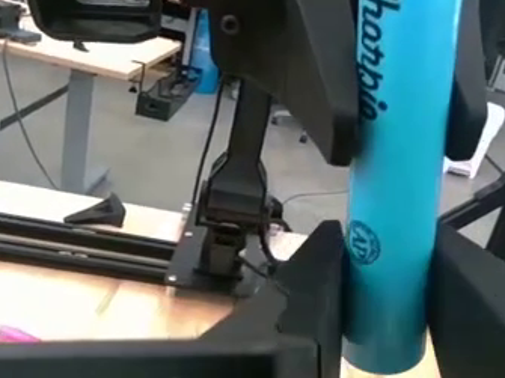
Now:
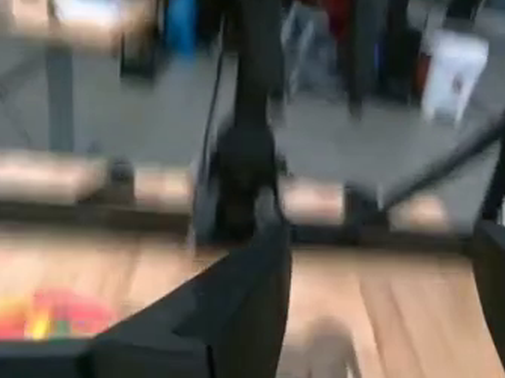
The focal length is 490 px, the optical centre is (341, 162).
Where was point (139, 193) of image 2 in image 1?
[127, 228]
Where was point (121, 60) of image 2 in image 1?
[139, 94]
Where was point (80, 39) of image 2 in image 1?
[102, 68]
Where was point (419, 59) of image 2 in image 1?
hidden
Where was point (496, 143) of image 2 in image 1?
[497, 205]
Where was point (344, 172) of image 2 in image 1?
hidden
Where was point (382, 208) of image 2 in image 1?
hidden
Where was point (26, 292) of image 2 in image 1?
out of view
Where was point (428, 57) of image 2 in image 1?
hidden
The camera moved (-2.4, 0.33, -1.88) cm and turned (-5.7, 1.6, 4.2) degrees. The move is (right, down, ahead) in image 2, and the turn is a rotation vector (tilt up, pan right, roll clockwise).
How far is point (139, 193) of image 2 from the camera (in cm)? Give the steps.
Match in image 1: (127, 228)
Lens distortion: small
Corrected for the turn = (127, 228) rotated by (5.7, -1.6, -4.2) degrees = (116, 195)
Shift in x = 116 - 139 = -23 px
Pixels from centre = 116 - 341 = -225 px
Depth = (focal length × move right - pixels from centre × move ahead) / shift = (490 × (-2.4) - (-225) × (-1.88)) / (-23) = (-1176 - 423) / (-23) = -1599 / (-23) = 69.5 cm
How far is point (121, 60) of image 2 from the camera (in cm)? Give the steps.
Match in image 1: (139, 94)
Lens distortion: small
Corrected for the turn = (139, 94) rotated by (5.7, -1.6, -4.2) degrees = (113, 58)
Shift in x = 113 - 121 = -8 px, too small to triangulate
Estimated depth ≈ 180.8 cm
